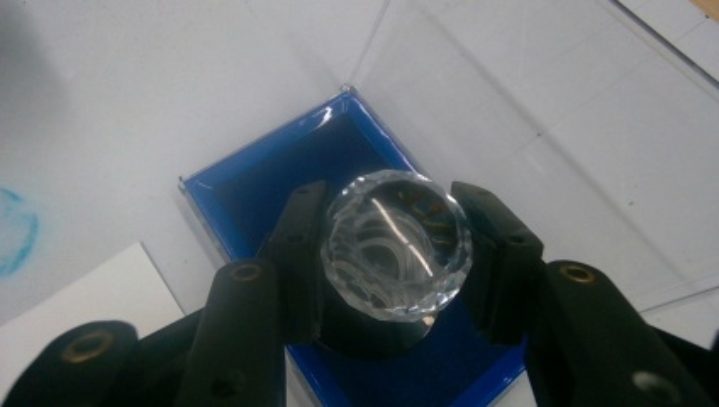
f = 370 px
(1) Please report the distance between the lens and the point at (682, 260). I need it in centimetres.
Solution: 16.8 centimetres.
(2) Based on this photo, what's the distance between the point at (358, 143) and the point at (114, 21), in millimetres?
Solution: 150 millimetres.
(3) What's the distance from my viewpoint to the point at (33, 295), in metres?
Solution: 0.142 metres.
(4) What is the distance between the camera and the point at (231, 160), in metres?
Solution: 0.152 metres.
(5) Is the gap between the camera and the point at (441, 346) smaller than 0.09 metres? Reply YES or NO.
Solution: NO.
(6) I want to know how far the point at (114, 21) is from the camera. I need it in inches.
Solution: 7.6 inches.
